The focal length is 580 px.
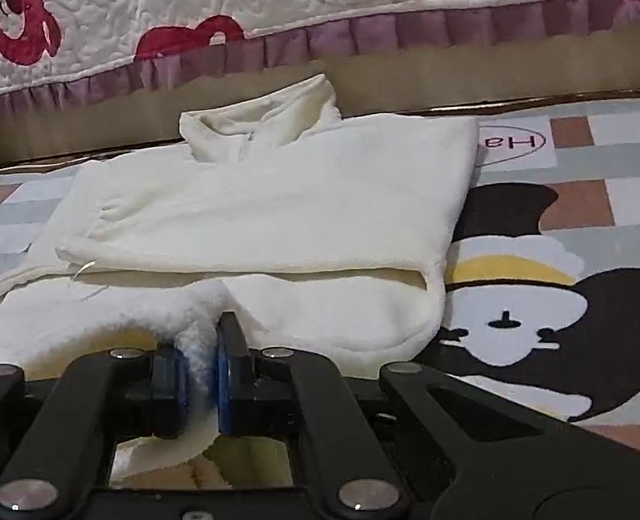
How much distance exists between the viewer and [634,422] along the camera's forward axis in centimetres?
30.8

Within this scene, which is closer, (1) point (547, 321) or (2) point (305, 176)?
(1) point (547, 321)

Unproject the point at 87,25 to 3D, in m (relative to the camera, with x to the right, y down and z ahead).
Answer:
(-0.322, -0.332, 0.721)

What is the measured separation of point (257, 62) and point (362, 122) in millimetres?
188

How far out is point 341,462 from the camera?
6.9 centimetres

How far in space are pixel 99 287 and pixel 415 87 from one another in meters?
0.428

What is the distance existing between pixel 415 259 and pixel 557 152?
0.226 metres

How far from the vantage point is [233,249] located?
20.11 inches

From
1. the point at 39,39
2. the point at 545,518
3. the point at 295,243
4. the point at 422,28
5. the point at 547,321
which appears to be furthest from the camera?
the point at 39,39

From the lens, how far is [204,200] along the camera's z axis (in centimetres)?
58.0

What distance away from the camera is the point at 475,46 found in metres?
0.615

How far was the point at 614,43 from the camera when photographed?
56.4 cm

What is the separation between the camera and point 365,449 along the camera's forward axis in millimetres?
72

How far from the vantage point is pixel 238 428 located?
9.9 centimetres

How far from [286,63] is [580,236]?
42.3 cm

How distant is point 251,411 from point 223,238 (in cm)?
43.6

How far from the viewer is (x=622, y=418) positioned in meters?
0.314

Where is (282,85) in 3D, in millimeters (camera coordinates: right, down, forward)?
(-44, -223, 719)

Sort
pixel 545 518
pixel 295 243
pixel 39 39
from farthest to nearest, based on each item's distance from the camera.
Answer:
pixel 39 39
pixel 295 243
pixel 545 518

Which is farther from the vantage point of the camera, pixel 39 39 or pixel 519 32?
pixel 39 39

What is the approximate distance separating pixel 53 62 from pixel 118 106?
0.406 ft

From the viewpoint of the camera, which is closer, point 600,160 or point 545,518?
point 545,518

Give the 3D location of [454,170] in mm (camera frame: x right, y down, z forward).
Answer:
(126, -79, 519)
